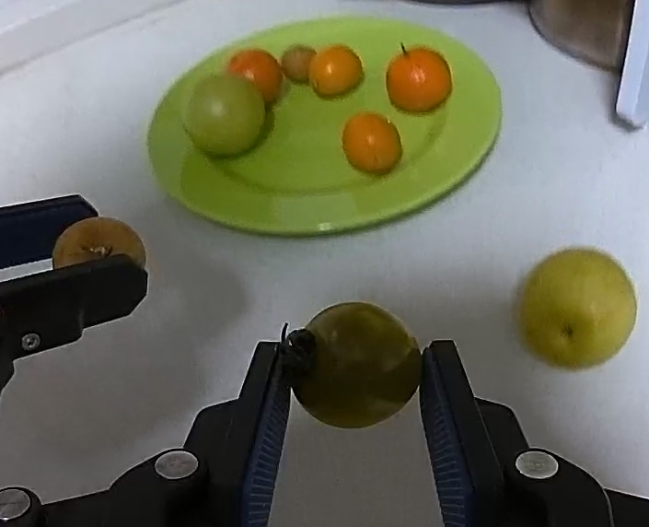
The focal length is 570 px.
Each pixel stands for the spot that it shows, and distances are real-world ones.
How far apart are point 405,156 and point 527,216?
0.254 feet

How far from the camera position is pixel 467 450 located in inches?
3.31

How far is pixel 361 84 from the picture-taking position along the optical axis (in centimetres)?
37.2

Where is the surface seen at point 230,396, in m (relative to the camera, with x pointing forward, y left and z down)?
(0.241, 0.041, 0.058)

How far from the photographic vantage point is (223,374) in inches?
9.79

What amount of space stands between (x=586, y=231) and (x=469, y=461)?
0.742 feet

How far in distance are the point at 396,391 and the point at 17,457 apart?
0.207 meters

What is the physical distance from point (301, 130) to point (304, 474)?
0.697ft

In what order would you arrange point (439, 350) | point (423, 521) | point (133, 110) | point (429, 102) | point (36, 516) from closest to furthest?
point (36, 516), point (439, 350), point (423, 521), point (429, 102), point (133, 110)

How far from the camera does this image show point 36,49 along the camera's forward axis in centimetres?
48.7

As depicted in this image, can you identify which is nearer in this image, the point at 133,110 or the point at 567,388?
the point at 567,388

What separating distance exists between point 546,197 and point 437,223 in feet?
0.209

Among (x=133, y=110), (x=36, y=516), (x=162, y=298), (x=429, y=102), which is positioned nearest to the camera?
(x=36, y=516)

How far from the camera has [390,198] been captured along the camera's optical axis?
281 millimetres

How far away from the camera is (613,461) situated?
19.6 centimetres

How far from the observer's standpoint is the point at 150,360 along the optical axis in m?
0.258

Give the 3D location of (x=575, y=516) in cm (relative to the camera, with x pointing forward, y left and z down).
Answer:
(6.6, -3.3, 3.5)

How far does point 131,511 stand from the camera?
71 mm

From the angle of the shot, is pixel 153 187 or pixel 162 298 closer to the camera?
pixel 162 298

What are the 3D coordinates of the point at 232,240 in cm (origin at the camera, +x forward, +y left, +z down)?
(30.0, 4.9, -1.2)

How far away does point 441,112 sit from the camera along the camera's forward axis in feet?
1.099

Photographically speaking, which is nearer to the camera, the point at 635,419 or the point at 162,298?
the point at 635,419

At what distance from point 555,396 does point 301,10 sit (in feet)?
1.311
